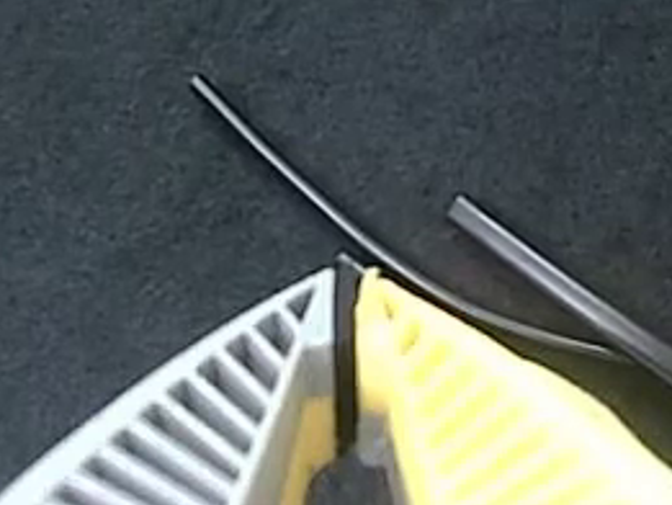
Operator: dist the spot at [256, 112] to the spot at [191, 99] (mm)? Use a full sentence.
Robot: The distance of the spot at [256, 112] from the spot at [191, 99] is about 11 mm.
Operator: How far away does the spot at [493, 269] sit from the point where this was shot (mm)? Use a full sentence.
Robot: The spot at [493, 269] lies at roughly 183 mm from the camera.
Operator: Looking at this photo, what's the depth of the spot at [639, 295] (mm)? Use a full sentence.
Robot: Along the camera's viewing axis, the spot at [639, 295] is 178 mm out.
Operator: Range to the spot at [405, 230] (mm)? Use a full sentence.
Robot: The distance from the camera to the spot at [405, 230] is 186 mm.
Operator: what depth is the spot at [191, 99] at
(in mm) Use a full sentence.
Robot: In this image, the depth of the spot at [191, 99] is roughly 198 mm.
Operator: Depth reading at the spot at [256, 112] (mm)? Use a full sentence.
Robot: The spot at [256, 112] appears at a camera distance of 196 mm.
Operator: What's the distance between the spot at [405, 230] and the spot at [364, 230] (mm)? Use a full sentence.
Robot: The spot at [364, 230] lies at a distance from the spot at [405, 230] of about 7 mm.
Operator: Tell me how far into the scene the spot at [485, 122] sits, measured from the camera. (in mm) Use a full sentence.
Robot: The camera is separated from the spot at [485, 122] by 189 mm.
